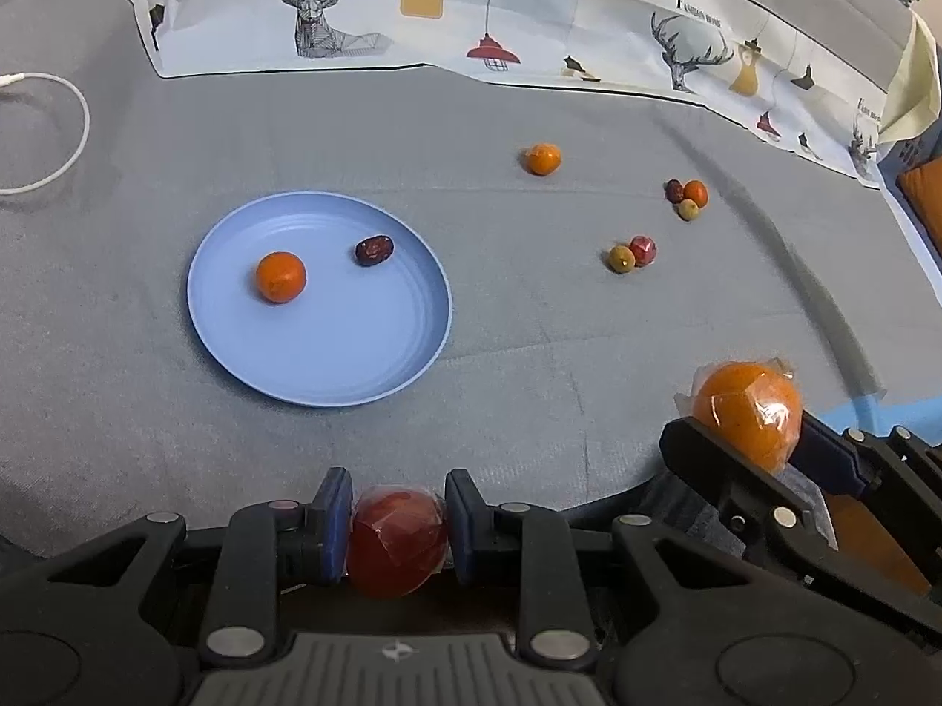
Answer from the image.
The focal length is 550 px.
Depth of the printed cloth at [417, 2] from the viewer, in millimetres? roughly 653 mm
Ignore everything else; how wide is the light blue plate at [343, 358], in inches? roughly 7.9 in
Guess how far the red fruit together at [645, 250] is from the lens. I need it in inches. roughly 20.5 in
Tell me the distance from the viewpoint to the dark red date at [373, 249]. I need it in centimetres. roughly 44.0 cm
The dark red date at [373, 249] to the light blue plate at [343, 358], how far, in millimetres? roughly 98 mm
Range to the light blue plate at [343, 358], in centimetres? roughly 40.0 cm
